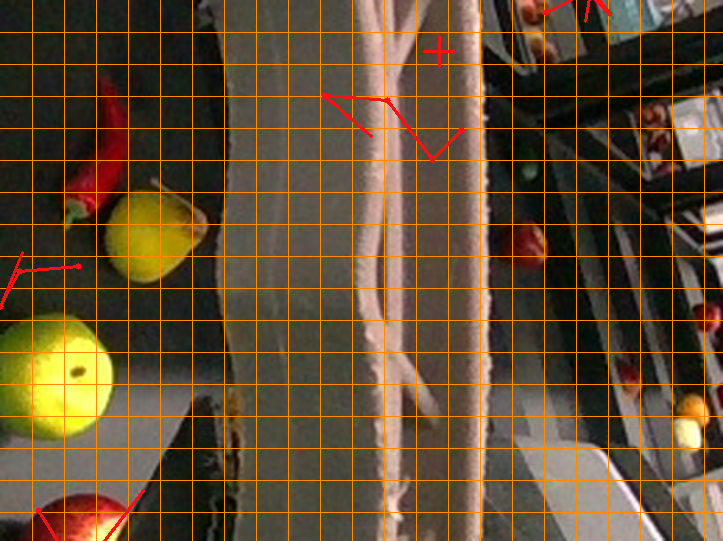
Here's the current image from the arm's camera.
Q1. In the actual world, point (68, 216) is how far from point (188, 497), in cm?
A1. 74.9 centimeters.

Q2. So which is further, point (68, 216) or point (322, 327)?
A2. Point (68, 216).

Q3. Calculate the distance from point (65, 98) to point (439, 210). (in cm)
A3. 82.4 centimeters.

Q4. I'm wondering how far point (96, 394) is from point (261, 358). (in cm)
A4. 65.1 centimeters.

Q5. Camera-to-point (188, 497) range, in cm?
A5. 8.0 centimeters.

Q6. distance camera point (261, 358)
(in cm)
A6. 6.7 centimeters.

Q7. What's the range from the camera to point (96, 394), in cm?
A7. 69.3 centimeters.

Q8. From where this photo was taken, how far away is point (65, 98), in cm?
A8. 84.6 centimeters.

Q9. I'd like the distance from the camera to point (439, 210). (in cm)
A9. 6.8 centimeters.

